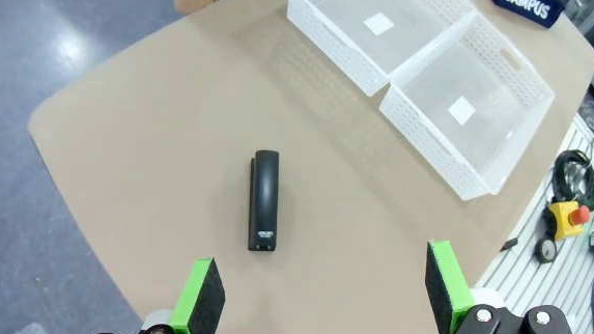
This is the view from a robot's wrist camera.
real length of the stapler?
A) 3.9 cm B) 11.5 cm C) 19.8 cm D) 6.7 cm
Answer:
B
